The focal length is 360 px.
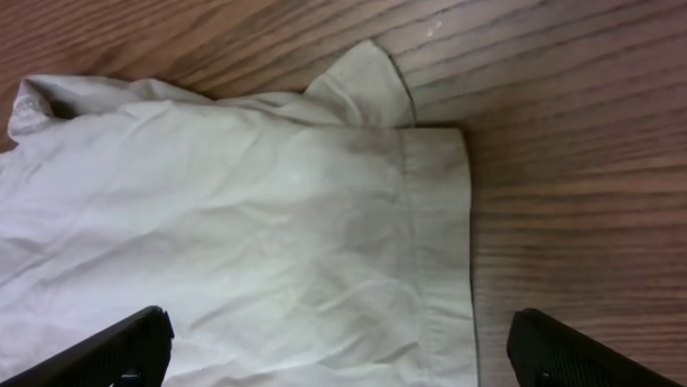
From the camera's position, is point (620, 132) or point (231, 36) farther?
point (231, 36)

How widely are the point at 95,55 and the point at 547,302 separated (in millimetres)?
308

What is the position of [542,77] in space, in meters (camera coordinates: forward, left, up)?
(0.165, -0.091, 0.052)

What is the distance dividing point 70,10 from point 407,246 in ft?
0.833

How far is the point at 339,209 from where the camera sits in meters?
0.203

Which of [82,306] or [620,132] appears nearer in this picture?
[620,132]

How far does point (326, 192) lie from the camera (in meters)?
0.201

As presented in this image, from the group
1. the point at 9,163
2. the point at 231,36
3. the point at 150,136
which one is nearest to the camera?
the point at 231,36

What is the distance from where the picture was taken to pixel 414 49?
0.177m

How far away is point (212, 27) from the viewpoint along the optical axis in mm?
202

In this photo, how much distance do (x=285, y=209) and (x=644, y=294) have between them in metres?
0.190

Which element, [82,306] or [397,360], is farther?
[82,306]

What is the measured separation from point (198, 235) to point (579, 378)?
214mm

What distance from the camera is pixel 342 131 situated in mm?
192

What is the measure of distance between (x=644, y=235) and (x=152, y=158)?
27.1 cm

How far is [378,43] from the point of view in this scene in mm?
180

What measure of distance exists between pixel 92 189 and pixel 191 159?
8.5 centimetres

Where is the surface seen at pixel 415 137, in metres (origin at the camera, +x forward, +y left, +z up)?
(0.187, -0.037, 0.029)

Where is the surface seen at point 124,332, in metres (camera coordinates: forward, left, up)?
(0.075, 0.046, -0.029)

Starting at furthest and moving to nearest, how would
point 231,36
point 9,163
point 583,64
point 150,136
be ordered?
point 9,163
point 150,136
point 231,36
point 583,64

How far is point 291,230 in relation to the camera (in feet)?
0.701

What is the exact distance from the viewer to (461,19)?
16.7 cm

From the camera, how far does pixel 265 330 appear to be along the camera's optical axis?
23.5cm
